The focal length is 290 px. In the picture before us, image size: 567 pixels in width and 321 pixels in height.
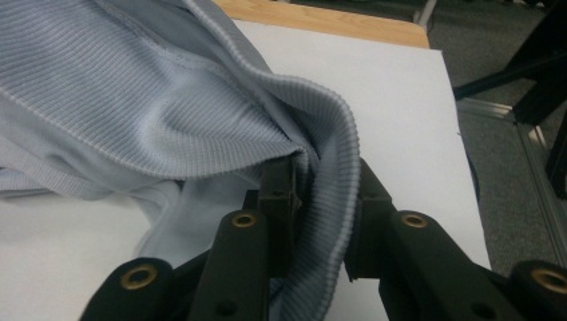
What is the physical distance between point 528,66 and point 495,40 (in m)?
0.689

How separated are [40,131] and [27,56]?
0.170 ft

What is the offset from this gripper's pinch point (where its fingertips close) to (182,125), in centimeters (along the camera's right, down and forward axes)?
(-5.6, -2.3, 2.3)

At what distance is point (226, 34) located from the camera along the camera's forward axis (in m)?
0.102

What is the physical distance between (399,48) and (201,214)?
0.275 meters

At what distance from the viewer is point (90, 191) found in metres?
0.172

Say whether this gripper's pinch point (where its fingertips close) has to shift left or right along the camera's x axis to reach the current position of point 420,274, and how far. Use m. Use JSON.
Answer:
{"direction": "right", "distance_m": 0.017}

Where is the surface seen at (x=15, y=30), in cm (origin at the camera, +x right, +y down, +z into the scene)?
(-10.4, -5.0, 11.2)

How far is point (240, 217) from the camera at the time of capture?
0.072m

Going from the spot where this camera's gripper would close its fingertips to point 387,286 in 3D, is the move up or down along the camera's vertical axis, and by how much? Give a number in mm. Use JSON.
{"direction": "down", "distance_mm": 26}

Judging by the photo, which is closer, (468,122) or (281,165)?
(281,165)

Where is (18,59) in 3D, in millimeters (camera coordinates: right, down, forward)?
(-101, -39, 111)

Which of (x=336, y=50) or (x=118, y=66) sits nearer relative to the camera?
(x=118, y=66)

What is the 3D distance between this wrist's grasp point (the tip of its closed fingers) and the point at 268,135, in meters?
0.022

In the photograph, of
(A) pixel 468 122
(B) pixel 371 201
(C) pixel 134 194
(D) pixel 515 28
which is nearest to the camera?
(B) pixel 371 201

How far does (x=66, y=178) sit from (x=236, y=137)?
11.5 cm

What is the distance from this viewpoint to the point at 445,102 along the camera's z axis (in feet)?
0.887

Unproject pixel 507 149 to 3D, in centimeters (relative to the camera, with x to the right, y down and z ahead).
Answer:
(86.4, -4.2, 111.0)

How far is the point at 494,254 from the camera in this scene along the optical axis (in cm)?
87.6

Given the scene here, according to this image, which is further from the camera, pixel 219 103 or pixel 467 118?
pixel 467 118

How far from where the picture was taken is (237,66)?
108 millimetres

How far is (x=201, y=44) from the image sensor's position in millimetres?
135

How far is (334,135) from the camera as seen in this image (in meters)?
0.089

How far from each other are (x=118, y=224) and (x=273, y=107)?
14.2 cm

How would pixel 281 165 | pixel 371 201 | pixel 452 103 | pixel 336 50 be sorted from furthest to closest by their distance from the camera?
1. pixel 336 50
2. pixel 452 103
3. pixel 281 165
4. pixel 371 201

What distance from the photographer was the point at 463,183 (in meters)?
0.217

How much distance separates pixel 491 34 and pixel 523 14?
0.380 meters
